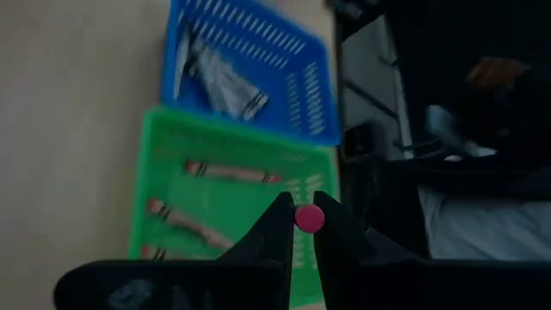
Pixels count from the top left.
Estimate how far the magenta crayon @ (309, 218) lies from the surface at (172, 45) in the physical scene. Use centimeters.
14.0 cm

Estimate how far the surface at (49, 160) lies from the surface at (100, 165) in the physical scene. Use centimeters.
2.5 cm

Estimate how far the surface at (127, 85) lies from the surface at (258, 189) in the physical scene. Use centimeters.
13.0 cm

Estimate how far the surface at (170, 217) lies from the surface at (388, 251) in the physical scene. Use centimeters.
16.0 cm

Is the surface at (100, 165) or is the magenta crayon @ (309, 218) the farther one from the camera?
the surface at (100, 165)

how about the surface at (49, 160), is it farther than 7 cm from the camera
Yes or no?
yes

